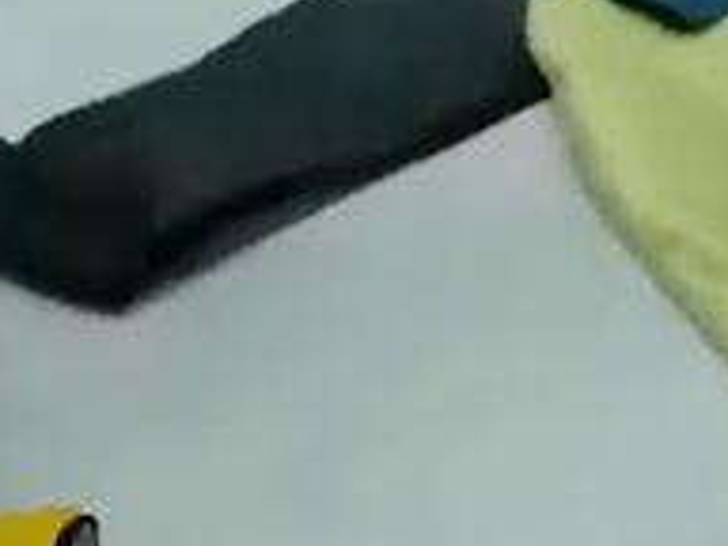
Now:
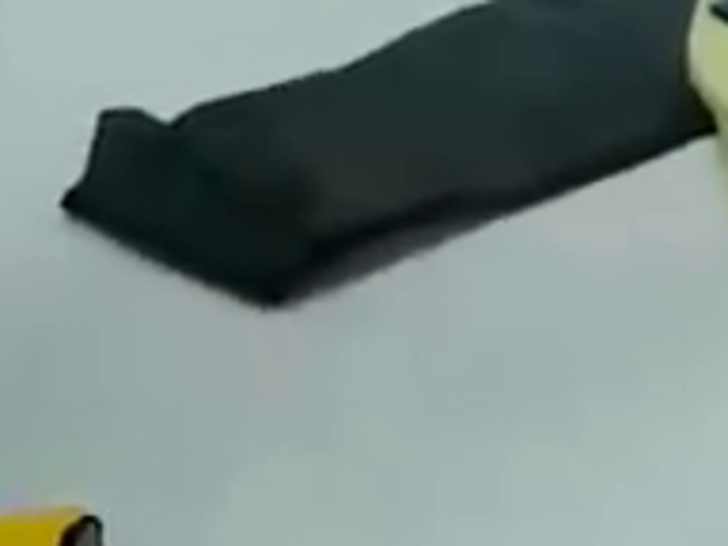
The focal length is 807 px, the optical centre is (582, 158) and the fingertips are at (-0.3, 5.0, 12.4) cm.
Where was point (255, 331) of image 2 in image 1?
[102, 339]
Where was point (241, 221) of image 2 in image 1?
[86, 232]
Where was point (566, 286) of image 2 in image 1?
[400, 263]
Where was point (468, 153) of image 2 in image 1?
[302, 139]
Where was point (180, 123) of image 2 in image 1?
[27, 142]
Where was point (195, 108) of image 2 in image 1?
[41, 126]
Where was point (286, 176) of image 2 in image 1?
[126, 183]
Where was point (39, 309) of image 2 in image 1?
out of view
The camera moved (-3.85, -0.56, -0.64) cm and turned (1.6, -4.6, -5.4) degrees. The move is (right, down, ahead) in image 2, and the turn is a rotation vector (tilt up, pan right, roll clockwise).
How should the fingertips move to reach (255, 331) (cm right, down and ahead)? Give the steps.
Same point in image 1: (102, 339)
Lens distortion: too large to triangulate
Depth by eye ≈ 24.4 cm
Right of the camera ≈ -10.7 cm
Down from the camera ≈ 5.7 cm
From the fingertips = (right, down, depth) − fingertips = (-10.7, 5.7, 24.4) − (-0.3, 5.0, 12.4) = (-10.4, 0.7, 12.0) cm
Between the fingers? no
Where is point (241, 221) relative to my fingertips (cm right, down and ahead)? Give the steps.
Same point in image 1: (86, 232)
Lens distortion: too large to triangulate
Depth by eye ≈ 27.0 cm
Right of the camera ≈ -12.2 cm
Down from the camera ≈ 2.2 cm
From the fingertips = (right, down, depth) − fingertips = (-12.2, 2.2, 27.0) − (-0.3, 5.0, 12.4) = (-11.9, -2.8, 14.6) cm
Between the fingers? no
